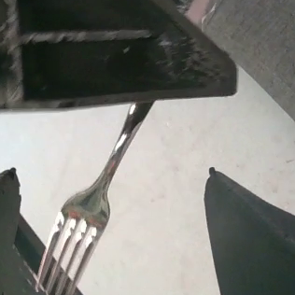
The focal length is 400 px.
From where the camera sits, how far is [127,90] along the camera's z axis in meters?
0.142

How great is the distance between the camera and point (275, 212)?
108 mm

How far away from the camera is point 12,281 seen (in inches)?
15.79

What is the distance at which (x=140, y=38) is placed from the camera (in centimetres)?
14.0

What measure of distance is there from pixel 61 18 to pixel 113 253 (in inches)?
11.10

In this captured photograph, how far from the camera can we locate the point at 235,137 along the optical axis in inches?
14.17

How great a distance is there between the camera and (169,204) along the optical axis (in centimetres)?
36.9

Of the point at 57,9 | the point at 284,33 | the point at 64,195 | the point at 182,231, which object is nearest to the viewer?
the point at 57,9

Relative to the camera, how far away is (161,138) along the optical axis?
0.378 metres

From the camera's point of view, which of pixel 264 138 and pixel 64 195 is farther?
pixel 64 195

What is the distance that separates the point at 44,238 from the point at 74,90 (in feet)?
0.966

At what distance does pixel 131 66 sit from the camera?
0.469 feet

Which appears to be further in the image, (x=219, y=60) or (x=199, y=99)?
(x=199, y=99)

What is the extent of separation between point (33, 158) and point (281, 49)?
0.260 metres

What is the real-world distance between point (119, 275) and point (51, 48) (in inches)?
11.10

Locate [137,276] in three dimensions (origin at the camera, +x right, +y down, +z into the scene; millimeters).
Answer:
(-10, 117, 368)

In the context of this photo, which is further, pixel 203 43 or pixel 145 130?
pixel 145 130

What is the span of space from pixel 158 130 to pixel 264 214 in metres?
0.279

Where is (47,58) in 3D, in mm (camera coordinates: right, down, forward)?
(-35, -31, 136)

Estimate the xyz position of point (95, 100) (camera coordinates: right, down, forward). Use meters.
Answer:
(-0.018, -0.016, 0.136)

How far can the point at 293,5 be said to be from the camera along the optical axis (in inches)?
13.10

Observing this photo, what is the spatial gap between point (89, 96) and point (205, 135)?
0.799ft

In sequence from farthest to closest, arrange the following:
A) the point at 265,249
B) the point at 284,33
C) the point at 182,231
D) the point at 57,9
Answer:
the point at 182,231 → the point at 284,33 → the point at 57,9 → the point at 265,249
